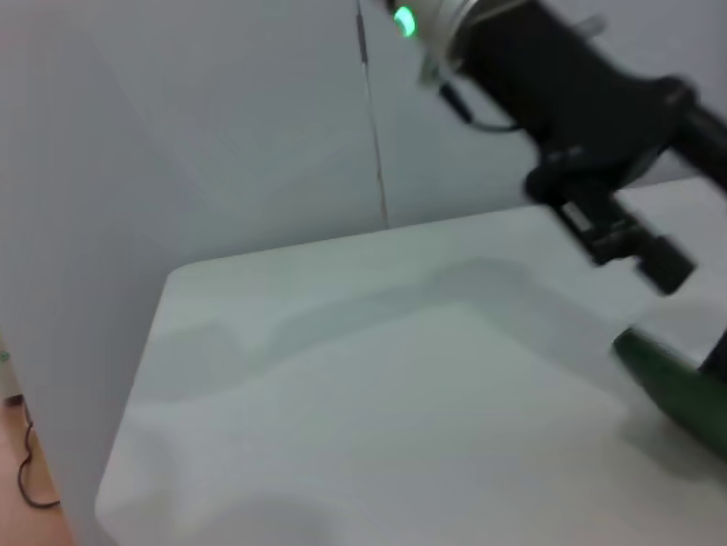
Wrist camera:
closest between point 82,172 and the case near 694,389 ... the case near 694,389
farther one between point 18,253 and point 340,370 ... point 18,253
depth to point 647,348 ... 454 millimetres
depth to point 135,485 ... 459 millimetres
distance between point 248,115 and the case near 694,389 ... 456 millimetres
